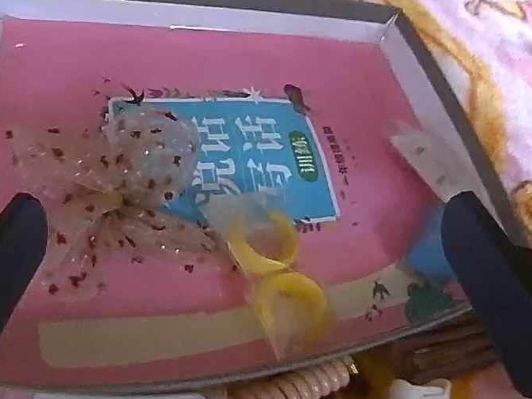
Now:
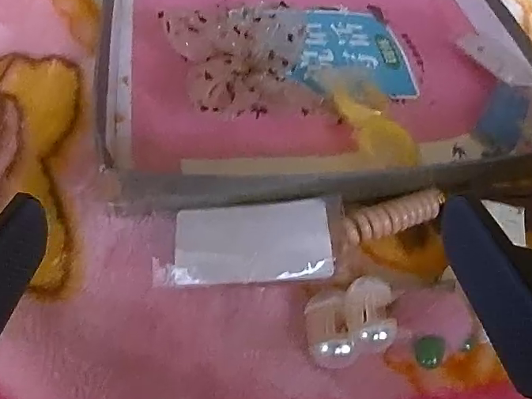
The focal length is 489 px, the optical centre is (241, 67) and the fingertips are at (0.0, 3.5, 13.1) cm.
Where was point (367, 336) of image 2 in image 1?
out of view
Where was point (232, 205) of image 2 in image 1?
[98, 395]
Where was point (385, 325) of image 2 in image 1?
out of view
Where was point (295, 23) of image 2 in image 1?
[184, 138]
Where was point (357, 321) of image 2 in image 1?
out of view
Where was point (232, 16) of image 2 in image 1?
[106, 123]
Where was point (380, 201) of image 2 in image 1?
[276, 379]
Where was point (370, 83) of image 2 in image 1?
[277, 208]
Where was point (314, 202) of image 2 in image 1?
out of view
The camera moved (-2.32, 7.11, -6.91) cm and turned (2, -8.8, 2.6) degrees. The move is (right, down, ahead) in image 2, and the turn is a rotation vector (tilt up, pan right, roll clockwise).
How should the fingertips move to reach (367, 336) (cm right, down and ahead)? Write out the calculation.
In image 1: out of view, so can't triangulate
Depth by eye ≈ 17.0 cm
Right of the camera ≈ 5.1 cm
Down from the camera ≈ 10.9 cm
From the fingertips = (right, down, depth) − fingertips = (5.1, 10.9, 17.0) − (0.0, 3.5, 13.1) = (5.1, 7.4, 3.9) cm
Is that point where the fingertips would close? no
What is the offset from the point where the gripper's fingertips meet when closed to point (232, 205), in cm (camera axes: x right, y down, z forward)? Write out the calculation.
In image 1: (98, 395)
Lens distortion: too large to triangulate
Depth by eye ≈ 22.4 cm
Right of the camera ≈ -0.4 cm
Down from the camera ≈ 6.5 cm
From the fingertips = (right, down, depth) − fingertips = (-0.4, 6.5, 22.4) − (0.0, 3.5, 13.1) = (-0.4, 3.0, 9.3) cm
Is that point where the fingertips would close? no
